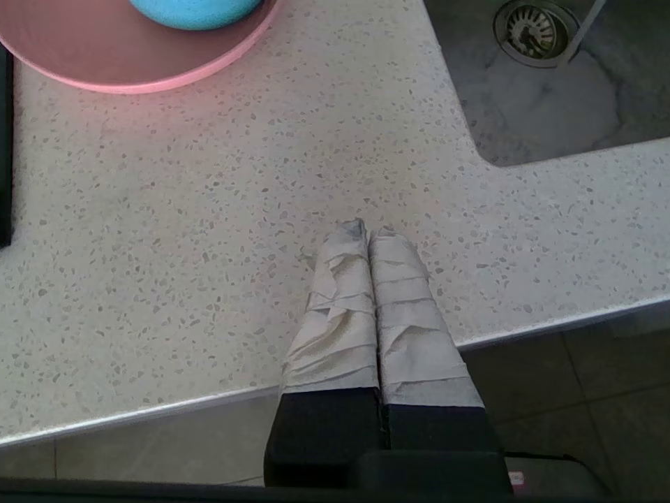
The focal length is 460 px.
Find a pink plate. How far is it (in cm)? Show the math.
Pixel: (86, 40)
Opposite edges: (5, 46), (251, 46)
Size in the image = 251 - 5 = 246 px
Physical size ≈ 14.8 cm
Distance from the camera = focal length * physical size / size in the image = 460 * 14.8 / 246 = 27.7 cm
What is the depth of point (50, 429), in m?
0.24
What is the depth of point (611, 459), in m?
0.99
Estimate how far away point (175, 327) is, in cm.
25.8
